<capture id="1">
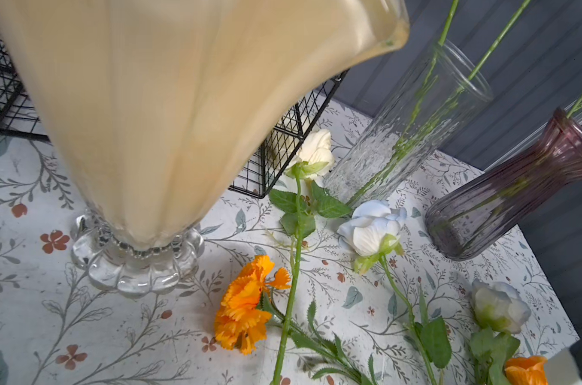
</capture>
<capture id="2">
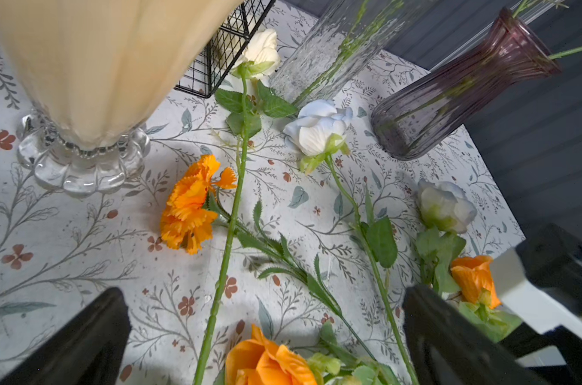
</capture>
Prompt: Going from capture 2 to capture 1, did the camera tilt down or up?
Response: up

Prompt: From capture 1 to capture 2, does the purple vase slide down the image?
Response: no

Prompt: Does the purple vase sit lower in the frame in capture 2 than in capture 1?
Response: no

